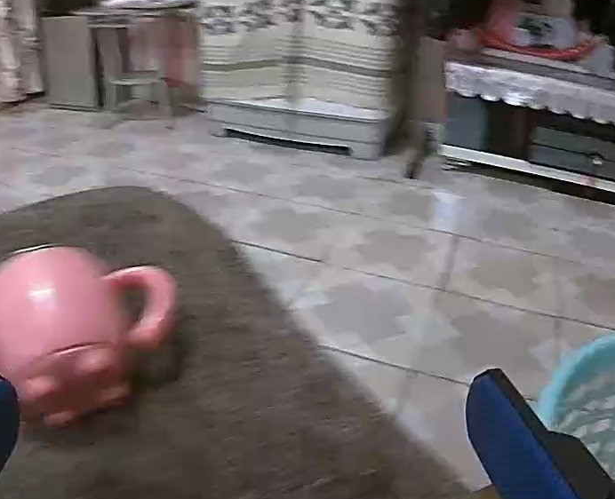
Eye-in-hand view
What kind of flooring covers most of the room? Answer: The room has a light-coloured tiled floor with a pattern on it.
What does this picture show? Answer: A shiny pink rounded object with a loop handle rests on a grey-brown surface in a room with a tiled floor, furniture at the back, a turquoise basket and blue-and-black gripper fingers at the edges.
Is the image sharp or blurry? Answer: The image is somewhat blurry, with soft details throughout.
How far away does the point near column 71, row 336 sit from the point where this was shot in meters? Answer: Estimated at 0.23 meters.
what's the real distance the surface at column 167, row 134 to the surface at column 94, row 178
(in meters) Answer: The distance is about 0.51 meters.
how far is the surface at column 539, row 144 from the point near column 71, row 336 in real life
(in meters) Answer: ~1.90 meters
